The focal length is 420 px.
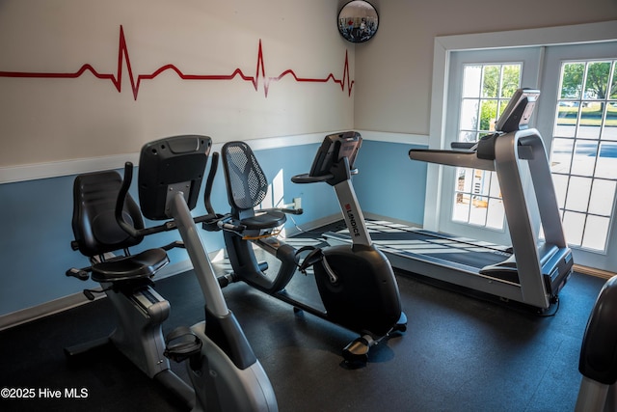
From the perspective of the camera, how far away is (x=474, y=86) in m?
4.23

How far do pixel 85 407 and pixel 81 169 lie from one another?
1691 mm

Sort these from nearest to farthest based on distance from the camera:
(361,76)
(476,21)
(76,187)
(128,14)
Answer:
(76,187) < (128,14) < (476,21) < (361,76)

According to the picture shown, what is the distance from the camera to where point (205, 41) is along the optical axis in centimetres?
370

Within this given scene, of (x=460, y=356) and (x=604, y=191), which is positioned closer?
(x=460, y=356)

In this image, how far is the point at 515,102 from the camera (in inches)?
112

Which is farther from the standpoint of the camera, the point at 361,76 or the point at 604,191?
the point at 361,76

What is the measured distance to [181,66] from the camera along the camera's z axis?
141 inches

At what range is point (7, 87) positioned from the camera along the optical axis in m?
2.77

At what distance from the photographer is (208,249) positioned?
4.00m

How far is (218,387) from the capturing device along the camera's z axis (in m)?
1.86

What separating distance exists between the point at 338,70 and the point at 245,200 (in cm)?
240

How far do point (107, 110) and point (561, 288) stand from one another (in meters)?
3.68

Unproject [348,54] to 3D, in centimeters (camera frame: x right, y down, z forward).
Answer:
(47, -178, 500)

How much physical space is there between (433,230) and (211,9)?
315 cm

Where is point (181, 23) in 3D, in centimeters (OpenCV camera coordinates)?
(-105, -151, 352)

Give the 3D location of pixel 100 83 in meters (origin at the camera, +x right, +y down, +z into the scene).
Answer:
(-1.55, -0.91, 3.16)

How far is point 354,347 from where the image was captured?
2545mm

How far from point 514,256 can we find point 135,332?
2.65m

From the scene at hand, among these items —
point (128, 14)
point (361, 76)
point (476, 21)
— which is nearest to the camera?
point (128, 14)

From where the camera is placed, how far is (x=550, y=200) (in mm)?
3328

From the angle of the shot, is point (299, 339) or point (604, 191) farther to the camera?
point (604, 191)

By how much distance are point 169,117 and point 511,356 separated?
3.10 meters
